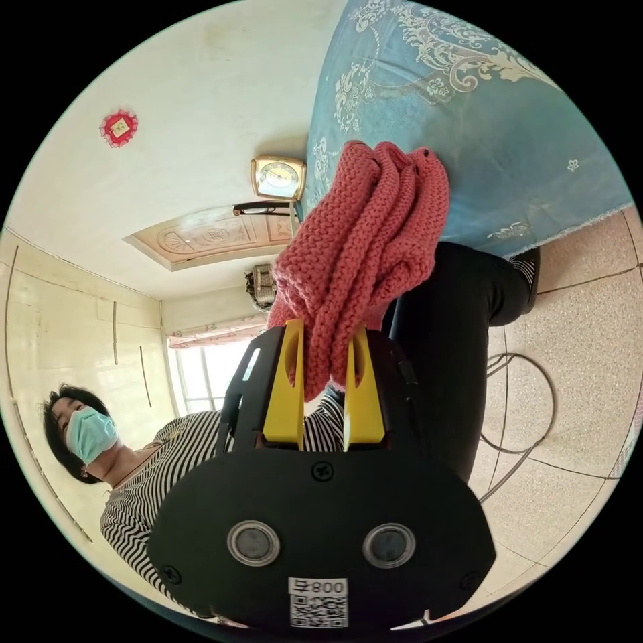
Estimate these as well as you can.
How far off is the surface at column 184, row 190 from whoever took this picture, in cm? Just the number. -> 94.1
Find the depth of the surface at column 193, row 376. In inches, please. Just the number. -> 127.3
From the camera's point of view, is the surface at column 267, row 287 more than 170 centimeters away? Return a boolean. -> True
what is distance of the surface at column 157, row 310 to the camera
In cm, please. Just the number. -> 286.8
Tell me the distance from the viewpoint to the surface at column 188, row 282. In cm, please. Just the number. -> 259.6
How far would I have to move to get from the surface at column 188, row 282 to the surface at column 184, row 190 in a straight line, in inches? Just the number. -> 81.2
